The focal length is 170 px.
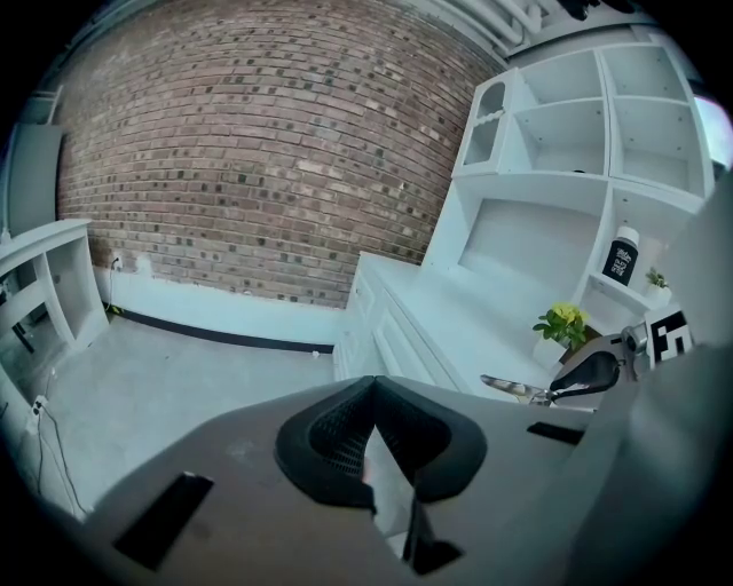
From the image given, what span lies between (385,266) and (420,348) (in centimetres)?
41.9

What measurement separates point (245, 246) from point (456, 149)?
1.283 m

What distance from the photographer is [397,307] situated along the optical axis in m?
0.403

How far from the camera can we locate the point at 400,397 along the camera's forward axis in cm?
7.5

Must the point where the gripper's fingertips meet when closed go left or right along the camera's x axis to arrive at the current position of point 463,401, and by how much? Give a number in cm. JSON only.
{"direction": "right", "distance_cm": 3.1}

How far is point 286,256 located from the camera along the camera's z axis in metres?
0.842

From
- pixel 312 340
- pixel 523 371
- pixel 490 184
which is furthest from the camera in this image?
pixel 312 340

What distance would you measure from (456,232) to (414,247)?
25.8cm

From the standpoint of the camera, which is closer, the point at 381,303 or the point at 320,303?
the point at 381,303

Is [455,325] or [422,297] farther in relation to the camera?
[422,297]

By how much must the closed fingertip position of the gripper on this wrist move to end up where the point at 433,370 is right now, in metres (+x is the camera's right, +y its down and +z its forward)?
(0.095, 0.073, 0.150)

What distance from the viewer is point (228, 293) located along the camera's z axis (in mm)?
824

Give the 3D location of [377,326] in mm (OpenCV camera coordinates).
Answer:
(22, 100, 503)

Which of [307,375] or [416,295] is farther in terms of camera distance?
[307,375]

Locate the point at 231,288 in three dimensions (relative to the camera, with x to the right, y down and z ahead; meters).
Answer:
(-0.778, -0.023, 0.826)

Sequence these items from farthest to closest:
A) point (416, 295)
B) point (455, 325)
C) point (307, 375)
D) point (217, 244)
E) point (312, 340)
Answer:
point (312, 340)
point (307, 375)
point (217, 244)
point (416, 295)
point (455, 325)

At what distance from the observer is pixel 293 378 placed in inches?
35.03

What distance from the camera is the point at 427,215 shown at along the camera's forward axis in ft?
3.054

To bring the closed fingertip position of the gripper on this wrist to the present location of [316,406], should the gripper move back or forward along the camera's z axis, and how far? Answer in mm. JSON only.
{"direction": "back", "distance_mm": 47}

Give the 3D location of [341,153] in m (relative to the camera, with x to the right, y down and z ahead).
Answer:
(-0.133, -0.656, 0.682)

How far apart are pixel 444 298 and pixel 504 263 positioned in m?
0.508

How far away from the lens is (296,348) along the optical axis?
1.058 metres

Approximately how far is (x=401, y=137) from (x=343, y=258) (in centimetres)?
70.9

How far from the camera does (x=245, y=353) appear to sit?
90.6 cm

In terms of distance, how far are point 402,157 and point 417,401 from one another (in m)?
1.019

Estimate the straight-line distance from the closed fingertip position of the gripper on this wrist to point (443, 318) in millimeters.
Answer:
297

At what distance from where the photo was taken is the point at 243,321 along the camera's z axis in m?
0.903
